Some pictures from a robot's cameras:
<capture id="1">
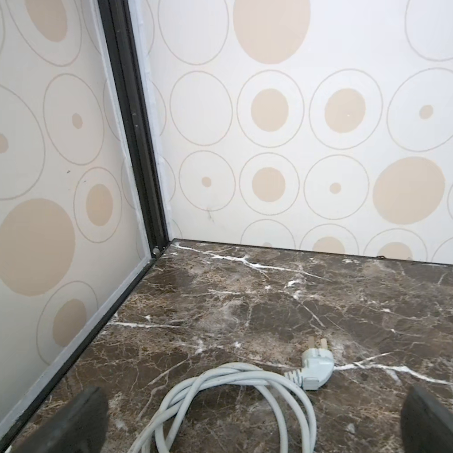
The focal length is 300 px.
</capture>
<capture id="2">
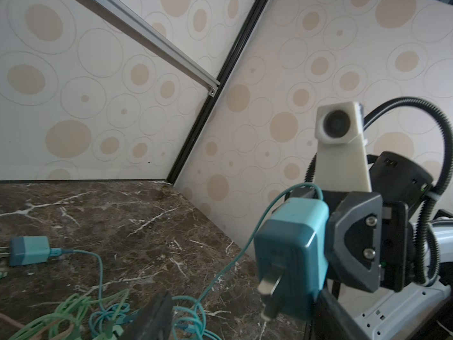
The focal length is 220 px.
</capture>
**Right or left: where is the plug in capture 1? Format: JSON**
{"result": "right"}

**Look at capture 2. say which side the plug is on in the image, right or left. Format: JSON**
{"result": "left"}

